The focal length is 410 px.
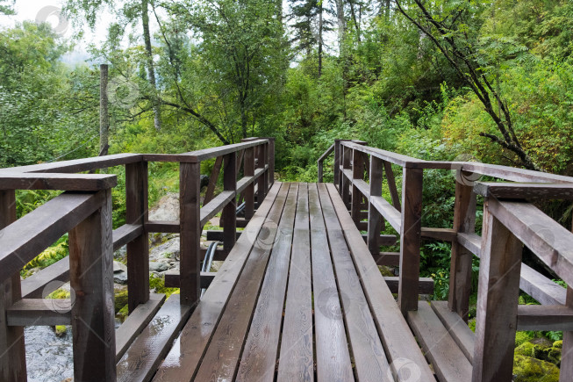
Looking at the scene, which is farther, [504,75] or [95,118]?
[95,118]

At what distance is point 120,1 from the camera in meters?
14.2

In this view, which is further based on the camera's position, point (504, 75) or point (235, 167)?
point (504, 75)

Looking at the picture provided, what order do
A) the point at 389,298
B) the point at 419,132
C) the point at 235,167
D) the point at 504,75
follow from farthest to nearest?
the point at 419,132 > the point at 504,75 > the point at 235,167 > the point at 389,298

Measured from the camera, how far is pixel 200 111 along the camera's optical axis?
13.0m

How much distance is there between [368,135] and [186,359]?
8.56m

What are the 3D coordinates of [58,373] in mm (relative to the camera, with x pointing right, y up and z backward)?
(-2648, -2123, -5052)

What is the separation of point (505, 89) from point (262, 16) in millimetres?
7720

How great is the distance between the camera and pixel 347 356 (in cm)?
203

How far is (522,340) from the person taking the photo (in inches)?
177

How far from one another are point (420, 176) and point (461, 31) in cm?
261

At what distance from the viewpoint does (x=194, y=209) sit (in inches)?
102

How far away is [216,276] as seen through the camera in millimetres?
3110

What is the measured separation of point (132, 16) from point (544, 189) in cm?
1569

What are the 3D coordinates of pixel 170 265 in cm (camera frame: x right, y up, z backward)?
(-197, -127, -725)

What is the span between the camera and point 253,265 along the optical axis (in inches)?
134

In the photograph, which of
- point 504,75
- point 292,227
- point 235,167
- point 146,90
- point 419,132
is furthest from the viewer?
point 146,90

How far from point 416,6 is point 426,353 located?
3.81m

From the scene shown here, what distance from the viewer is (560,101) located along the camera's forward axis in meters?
5.78

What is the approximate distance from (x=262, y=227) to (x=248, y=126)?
9.01 meters

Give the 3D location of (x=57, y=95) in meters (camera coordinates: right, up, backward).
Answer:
(-7.19, 3.03, -13.38)

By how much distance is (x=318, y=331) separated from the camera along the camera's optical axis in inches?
90.4

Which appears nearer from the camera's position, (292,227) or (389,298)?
(389,298)
